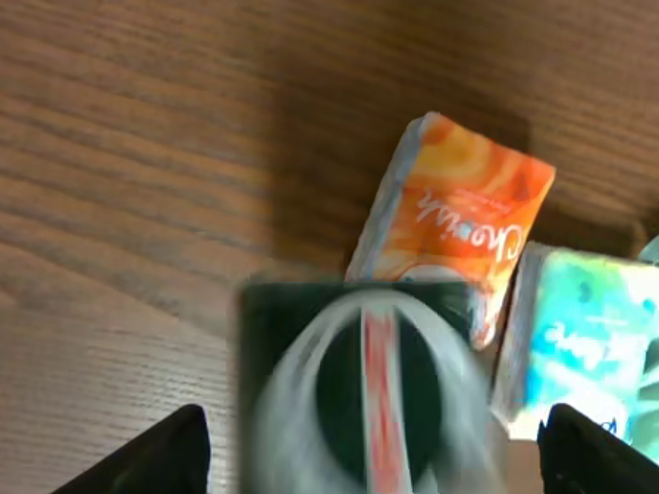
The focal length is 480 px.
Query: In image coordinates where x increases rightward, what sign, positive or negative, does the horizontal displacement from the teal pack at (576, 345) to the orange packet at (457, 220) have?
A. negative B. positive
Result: A
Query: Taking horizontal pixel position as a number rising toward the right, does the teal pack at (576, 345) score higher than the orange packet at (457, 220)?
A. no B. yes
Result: B
